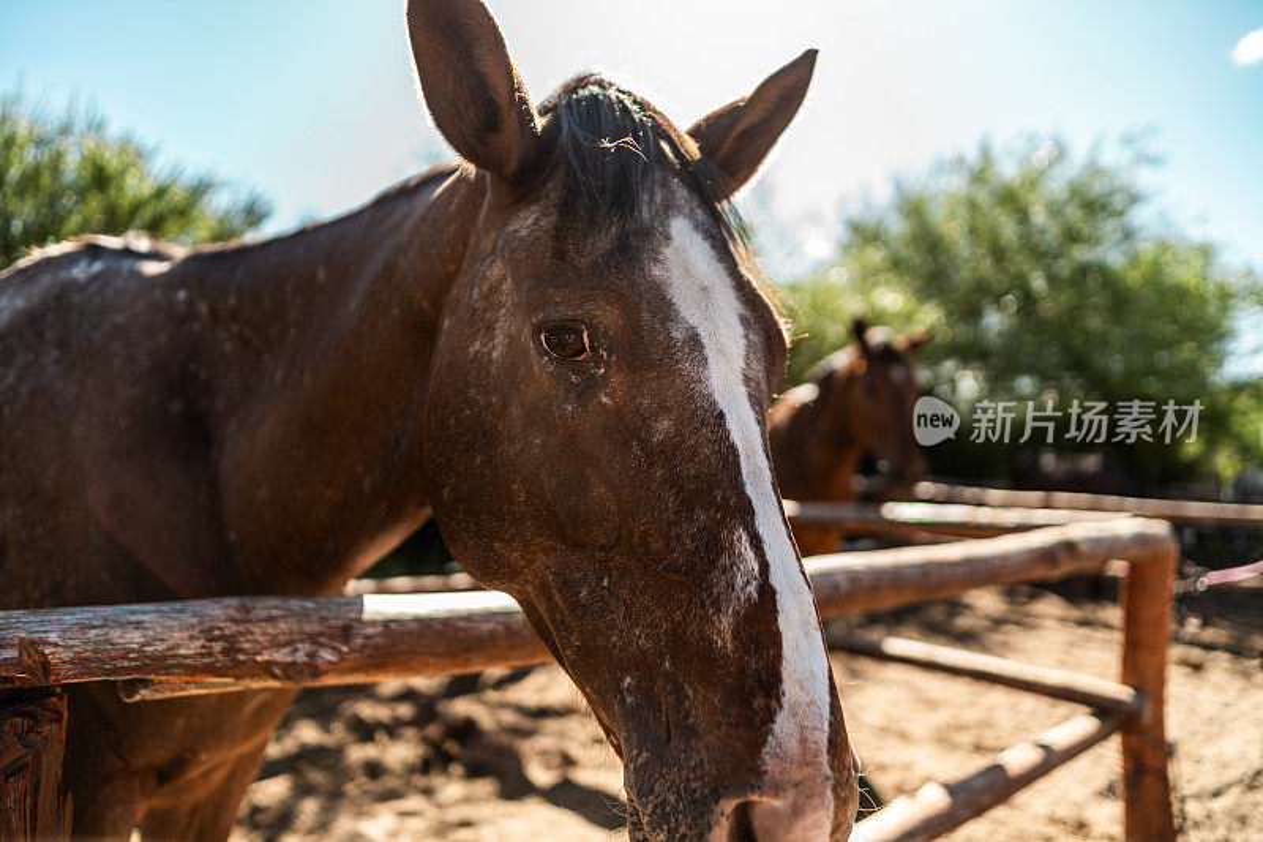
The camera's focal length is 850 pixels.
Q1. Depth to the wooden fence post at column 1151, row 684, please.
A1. ~2.24 m

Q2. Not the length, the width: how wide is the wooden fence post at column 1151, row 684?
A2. ~0.12 m

